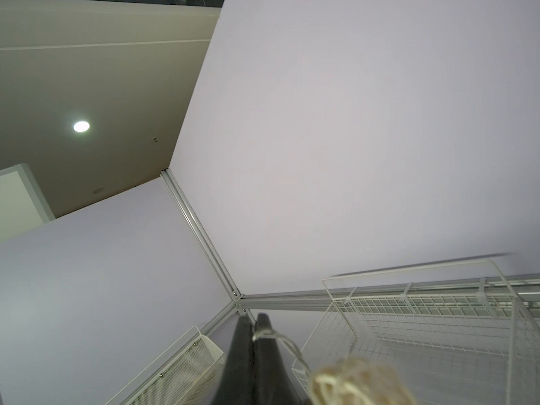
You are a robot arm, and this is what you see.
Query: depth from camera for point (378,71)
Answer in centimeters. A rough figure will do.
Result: 29 centimeters
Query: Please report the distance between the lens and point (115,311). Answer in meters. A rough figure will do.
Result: 0.65 meters
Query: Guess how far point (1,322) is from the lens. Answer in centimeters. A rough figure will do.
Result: 51 centimeters
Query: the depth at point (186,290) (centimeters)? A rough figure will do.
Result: 77 centimeters
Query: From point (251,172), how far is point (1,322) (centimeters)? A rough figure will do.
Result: 71 centimeters
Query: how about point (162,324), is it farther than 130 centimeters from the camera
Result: no
